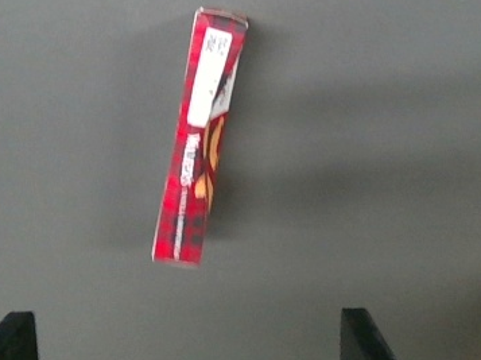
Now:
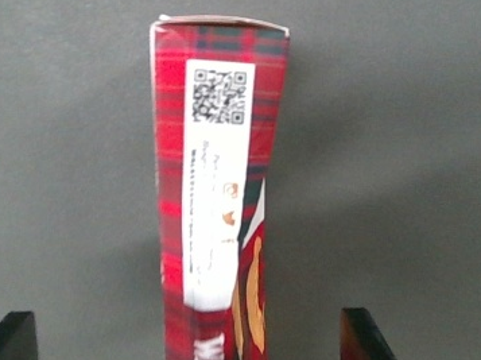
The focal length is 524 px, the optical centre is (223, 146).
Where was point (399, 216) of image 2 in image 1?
[297, 123]
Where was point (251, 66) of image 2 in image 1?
[231, 35]
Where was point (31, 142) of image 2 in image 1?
[117, 46]
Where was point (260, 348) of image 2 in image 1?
[212, 167]
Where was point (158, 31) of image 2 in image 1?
[198, 15]
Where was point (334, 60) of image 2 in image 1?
[280, 35]
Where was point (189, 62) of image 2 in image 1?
[207, 29]
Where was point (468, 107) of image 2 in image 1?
[342, 74]
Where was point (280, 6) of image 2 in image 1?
[258, 2]
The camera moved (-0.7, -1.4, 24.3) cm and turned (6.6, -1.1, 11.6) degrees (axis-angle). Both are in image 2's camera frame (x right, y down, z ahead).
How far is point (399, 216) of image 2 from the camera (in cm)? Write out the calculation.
Match in image 1: (297, 123)
Lens distortion: small
Corrected for the turn = (297, 123) rotated by (-6.6, 1.1, -11.6) degrees = (307, 168)
Disparity in x = 307 - 399 = -92 px
Pixels from centre = 307 - 223 = 84 px
Depth = (focal length * move right - pixels from centre * move ahead) / disparity = (524 * (-0.7) - 84 * 24.3) / (-92) = (-366.8 - 2041.2) / (-92) = -2408 / (-92) = 26.2 cm
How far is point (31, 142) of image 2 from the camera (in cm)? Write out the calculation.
Match in image 1: (117, 46)
Lens distortion: small
Corrected for the turn = (117, 46) rotated by (-6.6, 1.1, -11.6) degrees = (117, 129)
Disparity in x = 117 - 31 = 86 px
Pixels from centre = 117 - 223 = -106 px
Depth = (focal length * move right - pixels from centre * move ahead) / disparity = (524 * (-0.7) - (-106) * 24.3) / 86 = (-366.8 - (-2575.8)) / 86 = 2209 / 86 = 25.7 cm
